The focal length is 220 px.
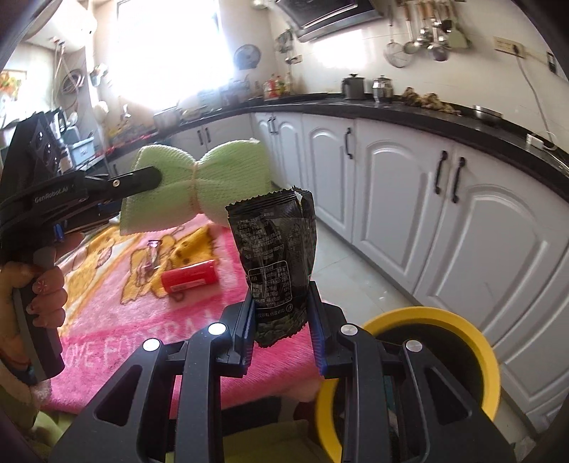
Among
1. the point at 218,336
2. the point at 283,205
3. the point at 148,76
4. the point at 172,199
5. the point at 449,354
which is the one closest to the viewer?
the point at 218,336

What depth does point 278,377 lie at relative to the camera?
192 millimetres

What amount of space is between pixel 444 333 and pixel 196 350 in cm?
35.4

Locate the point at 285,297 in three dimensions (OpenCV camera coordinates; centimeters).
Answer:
(0.2, 3.1, 10.6)

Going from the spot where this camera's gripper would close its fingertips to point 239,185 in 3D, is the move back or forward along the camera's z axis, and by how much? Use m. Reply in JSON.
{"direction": "forward", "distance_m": 0.030}

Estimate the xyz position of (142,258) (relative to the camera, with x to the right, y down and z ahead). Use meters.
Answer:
(-0.294, 0.050, 0.388)

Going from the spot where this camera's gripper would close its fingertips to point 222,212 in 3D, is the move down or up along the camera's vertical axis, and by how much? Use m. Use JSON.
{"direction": "up", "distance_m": 0.053}

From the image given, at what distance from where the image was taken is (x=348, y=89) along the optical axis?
1.071m

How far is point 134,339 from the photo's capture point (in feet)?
0.767

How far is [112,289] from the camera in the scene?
0.318 metres

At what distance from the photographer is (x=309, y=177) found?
1176 mm

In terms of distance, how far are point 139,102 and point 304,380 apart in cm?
237.1

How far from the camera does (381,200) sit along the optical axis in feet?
2.409

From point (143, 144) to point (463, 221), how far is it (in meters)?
1.941

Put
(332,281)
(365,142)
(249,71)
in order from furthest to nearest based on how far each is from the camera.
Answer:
(249,71)
(332,281)
(365,142)

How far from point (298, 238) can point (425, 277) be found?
738mm

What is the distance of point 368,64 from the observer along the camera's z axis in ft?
3.213

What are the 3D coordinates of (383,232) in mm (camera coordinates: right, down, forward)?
(392, -9, 784)

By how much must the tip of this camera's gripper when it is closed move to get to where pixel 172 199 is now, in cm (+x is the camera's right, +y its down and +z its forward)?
(-8.7, -6.3, 2.3)

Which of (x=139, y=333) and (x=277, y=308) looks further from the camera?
(x=139, y=333)

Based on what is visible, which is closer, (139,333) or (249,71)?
(139,333)

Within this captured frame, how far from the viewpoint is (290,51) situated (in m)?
1.572

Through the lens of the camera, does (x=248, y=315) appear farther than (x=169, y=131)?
No

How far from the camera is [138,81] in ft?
4.453

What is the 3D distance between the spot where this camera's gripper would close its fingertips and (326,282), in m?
0.912

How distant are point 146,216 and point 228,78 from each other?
2.316 metres

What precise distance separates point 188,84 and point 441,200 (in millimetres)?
2259
